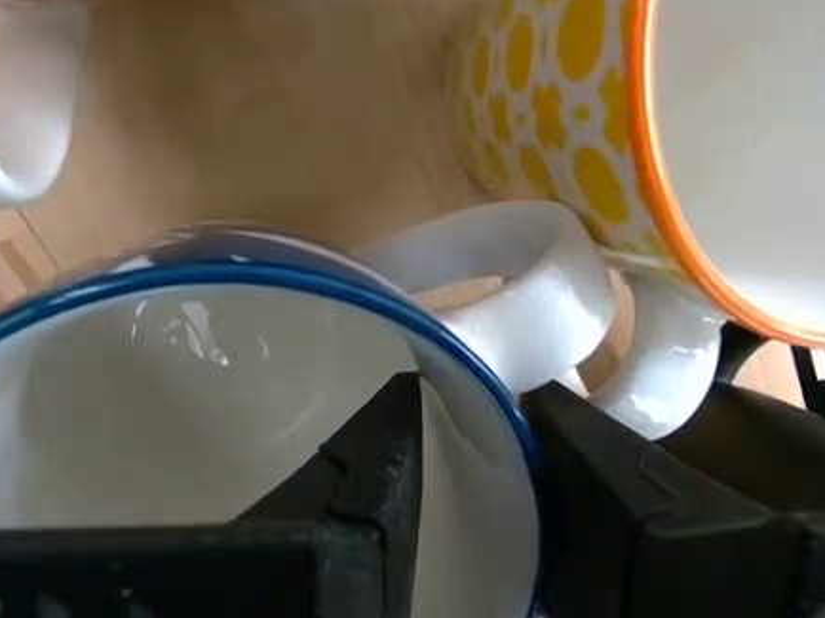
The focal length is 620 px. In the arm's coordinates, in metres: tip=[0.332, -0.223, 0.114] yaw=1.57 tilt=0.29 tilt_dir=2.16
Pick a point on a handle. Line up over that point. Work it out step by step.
Handle: at (531, 303)
Going straight down, the gripper lands at: (478, 401)
Gap right in the picture: about 0.004 m
Gap up in the picture: about 0.020 m
Picture right, in the arm's axes = (cos(yaw), sin(yaw)) = (cos(1.57), sin(1.57)) = (0.001, 1.000)
Picture up, in the arm's axes = (-sin(yaw), cos(yaw)) = (-1.000, 0.001)
Move = gap right * picture right + gap up * picture up = 0.004 * (0.001, 1.000) + 0.020 * (-1.000, 0.001) = (-0.020, 0.004) m
Goal = tip + move = (0.332, -0.223) + (-0.020, 0.004) = (0.312, -0.219) m
Distance to move = sqrt((-0.020)^2 + 0.004^2) = 0.02040 m
Already lined up (within 0.02 m)? 0.02040 >= 0.02, so no
